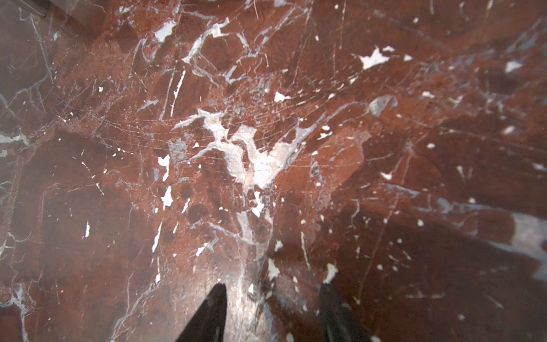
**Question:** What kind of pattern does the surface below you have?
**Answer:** It has a marble-like pattern of pale veins and irregular whitish patches on reddish brown.

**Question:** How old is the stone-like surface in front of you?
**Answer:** Can't tell from the photo.

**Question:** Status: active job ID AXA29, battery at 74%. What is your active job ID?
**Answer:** AXA29

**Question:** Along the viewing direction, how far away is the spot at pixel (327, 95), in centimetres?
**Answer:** 11.3 centimetres.

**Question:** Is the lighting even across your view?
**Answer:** No, some areas have a bright sheen while others are in darker shadow.

